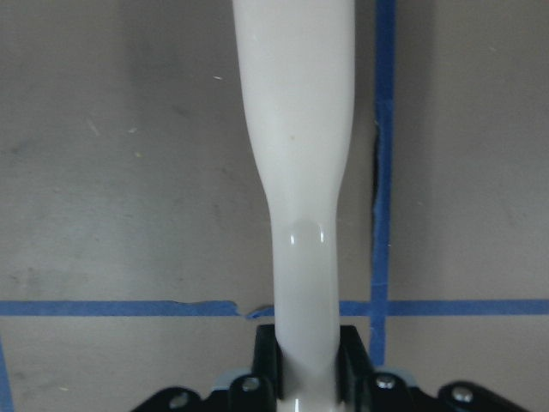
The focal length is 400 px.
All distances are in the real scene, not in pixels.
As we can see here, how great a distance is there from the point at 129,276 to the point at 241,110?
118mm

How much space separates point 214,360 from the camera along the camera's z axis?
247 millimetres

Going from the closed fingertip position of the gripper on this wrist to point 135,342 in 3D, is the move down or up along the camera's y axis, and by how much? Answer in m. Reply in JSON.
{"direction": "down", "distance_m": 0.025}

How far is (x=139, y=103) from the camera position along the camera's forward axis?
0.21 m

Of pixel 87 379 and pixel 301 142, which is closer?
pixel 301 142

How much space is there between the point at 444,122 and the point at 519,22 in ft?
0.20

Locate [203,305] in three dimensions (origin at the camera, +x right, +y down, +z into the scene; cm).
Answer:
(-4.3, 5.9, 23.8)

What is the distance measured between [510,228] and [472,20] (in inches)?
4.49

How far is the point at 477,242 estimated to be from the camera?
0.23m

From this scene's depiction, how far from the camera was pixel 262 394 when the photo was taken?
0.11 meters

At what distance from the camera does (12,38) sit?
20.6cm

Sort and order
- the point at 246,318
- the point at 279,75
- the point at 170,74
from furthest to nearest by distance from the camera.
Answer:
1. the point at 246,318
2. the point at 170,74
3. the point at 279,75

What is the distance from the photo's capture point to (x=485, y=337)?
23.9 centimetres

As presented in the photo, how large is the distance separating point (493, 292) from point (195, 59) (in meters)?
0.21

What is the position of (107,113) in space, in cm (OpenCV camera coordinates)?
(-9.0, -5.0, 21.4)

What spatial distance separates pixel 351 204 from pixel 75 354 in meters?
0.19

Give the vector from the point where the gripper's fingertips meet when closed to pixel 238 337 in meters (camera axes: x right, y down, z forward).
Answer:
(-0.035, 0.022, 0.082)

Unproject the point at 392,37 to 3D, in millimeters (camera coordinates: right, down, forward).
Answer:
(58, -85, 199)

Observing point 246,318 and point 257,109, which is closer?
point 257,109

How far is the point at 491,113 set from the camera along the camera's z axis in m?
0.21

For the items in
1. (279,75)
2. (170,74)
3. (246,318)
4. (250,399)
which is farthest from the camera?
(246,318)

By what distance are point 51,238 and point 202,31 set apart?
14.5 centimetres

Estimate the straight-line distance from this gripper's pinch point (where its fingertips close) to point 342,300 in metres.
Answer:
0.08

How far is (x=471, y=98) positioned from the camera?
20.7 centimetres

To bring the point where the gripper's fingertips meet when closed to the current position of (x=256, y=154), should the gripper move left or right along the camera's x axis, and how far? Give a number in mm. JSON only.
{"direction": "left", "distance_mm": 19}

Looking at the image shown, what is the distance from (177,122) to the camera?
21.4 cm

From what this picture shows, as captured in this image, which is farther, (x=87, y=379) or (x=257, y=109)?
(x=87, y=379)
